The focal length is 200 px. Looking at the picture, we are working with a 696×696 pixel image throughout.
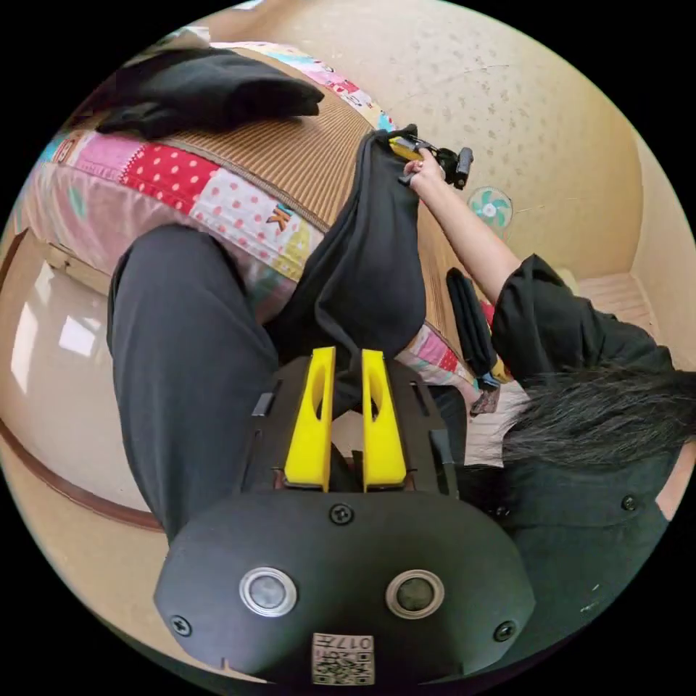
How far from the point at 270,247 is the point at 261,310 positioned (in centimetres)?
10.6

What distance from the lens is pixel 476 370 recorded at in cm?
70.2

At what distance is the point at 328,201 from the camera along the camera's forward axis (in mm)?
261

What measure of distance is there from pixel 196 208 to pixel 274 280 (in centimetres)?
14.0

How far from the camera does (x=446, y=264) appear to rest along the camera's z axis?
720 millimetres

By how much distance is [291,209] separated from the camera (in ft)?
0.701

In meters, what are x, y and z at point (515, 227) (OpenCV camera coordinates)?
(1.561, -1.214, 1.323)

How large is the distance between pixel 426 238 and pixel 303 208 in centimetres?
54.2

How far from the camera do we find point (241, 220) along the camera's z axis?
0.186m

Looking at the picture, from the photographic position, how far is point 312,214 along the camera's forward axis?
0.233m

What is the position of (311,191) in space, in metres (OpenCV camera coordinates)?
(-0.058, -0.238, 0.238)

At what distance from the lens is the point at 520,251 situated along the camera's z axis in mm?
1524

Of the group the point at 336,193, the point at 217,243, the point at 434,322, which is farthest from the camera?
the point at 434,322

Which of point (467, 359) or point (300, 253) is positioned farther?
point (467, 359)

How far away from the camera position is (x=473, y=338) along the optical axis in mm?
630

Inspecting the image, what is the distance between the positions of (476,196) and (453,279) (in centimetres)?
120.2

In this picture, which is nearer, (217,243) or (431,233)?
(217,243)

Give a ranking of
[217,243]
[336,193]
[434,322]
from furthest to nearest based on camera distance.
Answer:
1. [434,322]
2. [336,193]
3. [217,243]

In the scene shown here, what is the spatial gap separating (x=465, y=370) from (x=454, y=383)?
60mm

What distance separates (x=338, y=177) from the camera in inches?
11.64

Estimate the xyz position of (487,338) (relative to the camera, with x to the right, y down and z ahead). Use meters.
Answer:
(0.500, -0.059, 0.647)

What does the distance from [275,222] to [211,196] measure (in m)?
0.087

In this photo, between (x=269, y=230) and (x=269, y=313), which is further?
(x=269, y=313)
